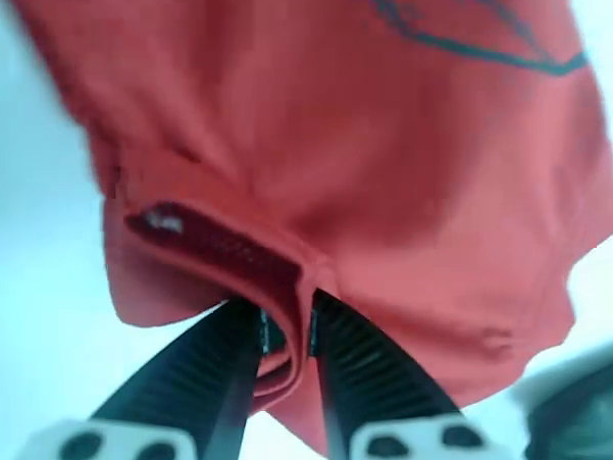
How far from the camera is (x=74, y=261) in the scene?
0.158 m

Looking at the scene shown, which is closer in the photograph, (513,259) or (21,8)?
(21,8)

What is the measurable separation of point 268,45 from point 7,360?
0.145 metres

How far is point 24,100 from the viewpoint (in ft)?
0.460

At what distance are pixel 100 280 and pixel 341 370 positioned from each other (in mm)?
102

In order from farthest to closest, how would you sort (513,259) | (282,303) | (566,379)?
(566,379) → (513,259) → (282,303)

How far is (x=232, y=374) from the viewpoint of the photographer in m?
0.096

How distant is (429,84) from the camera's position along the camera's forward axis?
134 millimetres

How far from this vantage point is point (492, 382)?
6.85 inches

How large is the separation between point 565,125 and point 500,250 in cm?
4.3

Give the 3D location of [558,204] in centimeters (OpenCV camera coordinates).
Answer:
(8.2, -0.8, 14.9)

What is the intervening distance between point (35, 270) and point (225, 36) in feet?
0.333

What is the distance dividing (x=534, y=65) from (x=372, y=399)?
4.13 inches

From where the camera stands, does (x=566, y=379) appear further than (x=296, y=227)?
Yes

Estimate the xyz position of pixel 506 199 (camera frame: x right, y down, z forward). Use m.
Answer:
(0.064, -0.010, 0.147)

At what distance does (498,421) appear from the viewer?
0.190m

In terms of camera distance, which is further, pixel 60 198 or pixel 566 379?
pixel 566 379

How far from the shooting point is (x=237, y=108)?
13.7 centimetres

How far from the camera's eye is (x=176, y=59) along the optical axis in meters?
0.131

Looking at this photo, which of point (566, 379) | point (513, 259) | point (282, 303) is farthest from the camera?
point (566, 379)

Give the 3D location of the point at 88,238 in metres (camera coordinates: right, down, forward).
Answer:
(-0.073, 0.003, 0.156)

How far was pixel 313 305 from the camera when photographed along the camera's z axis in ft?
0.409

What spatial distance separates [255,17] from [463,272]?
10.3cm
